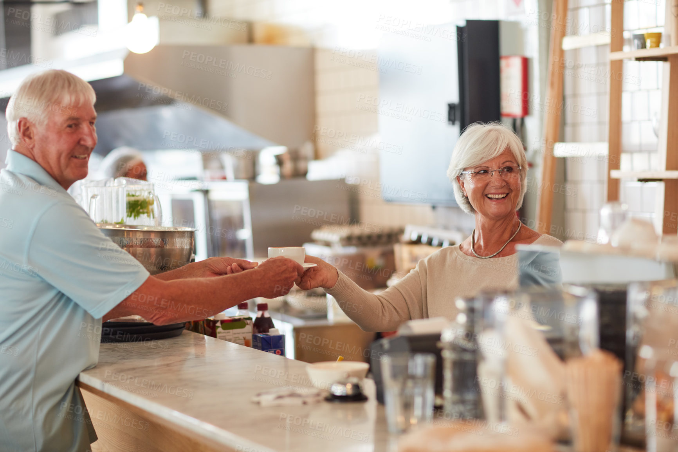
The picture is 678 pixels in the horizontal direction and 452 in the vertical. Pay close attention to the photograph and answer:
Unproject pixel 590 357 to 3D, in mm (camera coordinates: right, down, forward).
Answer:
(383, 200, 1101)

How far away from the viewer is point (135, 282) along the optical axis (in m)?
1.93

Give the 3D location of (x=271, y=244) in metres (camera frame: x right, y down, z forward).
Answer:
(-0.53, 0.15, 5.64)

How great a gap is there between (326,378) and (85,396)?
3.32ft

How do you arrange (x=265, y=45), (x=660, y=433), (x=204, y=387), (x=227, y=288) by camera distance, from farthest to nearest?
(x=265, y=45) > (x=227, y=288) > (x=204, y=387) > (x=660, y=433)

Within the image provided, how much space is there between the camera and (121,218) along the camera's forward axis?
120 inches

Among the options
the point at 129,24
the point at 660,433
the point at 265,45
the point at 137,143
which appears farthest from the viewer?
the point at 137,143

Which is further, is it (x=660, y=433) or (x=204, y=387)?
(x=204, y=387)

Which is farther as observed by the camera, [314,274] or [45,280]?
[314,274]

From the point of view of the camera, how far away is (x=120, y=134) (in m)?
7.57

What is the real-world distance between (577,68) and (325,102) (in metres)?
2.49

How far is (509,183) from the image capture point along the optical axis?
8.59 ft

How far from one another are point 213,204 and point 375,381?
4224 millimetres

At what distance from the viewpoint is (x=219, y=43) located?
6.49 m

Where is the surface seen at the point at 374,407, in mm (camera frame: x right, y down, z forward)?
(77, 399, 1586)

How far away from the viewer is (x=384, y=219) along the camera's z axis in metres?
5.51

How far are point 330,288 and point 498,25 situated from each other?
231 cm

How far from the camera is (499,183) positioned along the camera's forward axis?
2.61m

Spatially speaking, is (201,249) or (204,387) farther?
(201,249)

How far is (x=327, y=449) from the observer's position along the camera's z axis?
1337 millimetres

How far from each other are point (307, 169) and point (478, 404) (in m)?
4.87

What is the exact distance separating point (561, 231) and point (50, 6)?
25.0 ft

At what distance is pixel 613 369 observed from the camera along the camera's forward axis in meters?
1.06
